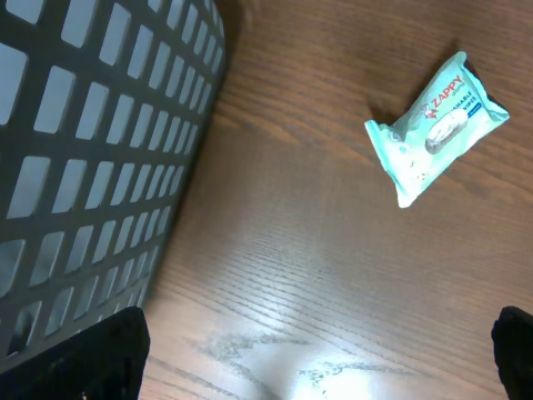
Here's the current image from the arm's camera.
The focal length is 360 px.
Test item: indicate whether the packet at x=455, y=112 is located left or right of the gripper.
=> For the packet at x=455, y=112, it's right.
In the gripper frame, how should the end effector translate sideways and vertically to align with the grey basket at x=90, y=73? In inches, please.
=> Go 3.9 in to the left and 2.1 in up.
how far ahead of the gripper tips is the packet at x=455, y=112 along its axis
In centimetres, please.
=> Roughly 22.8 cm.
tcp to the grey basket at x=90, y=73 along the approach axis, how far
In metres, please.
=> It's 0.095 m.
